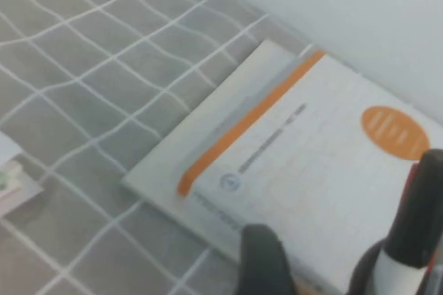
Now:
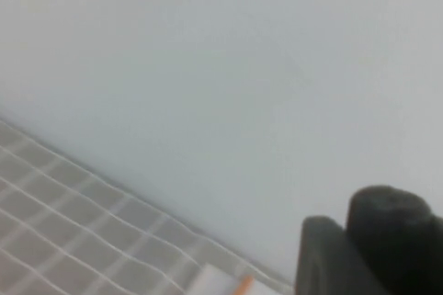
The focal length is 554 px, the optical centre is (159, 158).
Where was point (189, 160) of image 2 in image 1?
out of view
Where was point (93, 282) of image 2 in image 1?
[131, 42]
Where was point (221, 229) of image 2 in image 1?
[289, 8]
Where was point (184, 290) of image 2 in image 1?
[237, 63]
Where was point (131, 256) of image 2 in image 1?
[178, 24]
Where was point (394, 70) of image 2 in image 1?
out of view
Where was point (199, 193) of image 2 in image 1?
out of view
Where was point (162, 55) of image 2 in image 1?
out of view
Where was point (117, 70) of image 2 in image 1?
out of view
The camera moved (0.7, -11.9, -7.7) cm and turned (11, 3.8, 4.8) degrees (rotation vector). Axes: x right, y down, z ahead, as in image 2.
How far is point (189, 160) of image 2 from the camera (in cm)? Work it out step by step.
Same point in image 1: out of view, so can't triangulate
Depth ≈ 57.1 cm
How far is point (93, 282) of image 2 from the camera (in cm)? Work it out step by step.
Same point in image 1: (131, 42)
Lens distortion: small
Corrected for the turn = (131, 42) rotated by (-11, -3.8, -4.8) degrees = (90, 154)
Disparity in y = 154 − 282 = -128 px
Pixels from centre = 154 − 158 = -4 px
Depth = (focal length × move down − pixels from centre × move ahead) ÷ disparity = (554 × (-11.9) − (-4) × (-7.7)) ÷ (-128) = (-6592.6 − 30.8) ÷ (-128) = -6623.4 ÷ (-128) = 51.7 cm
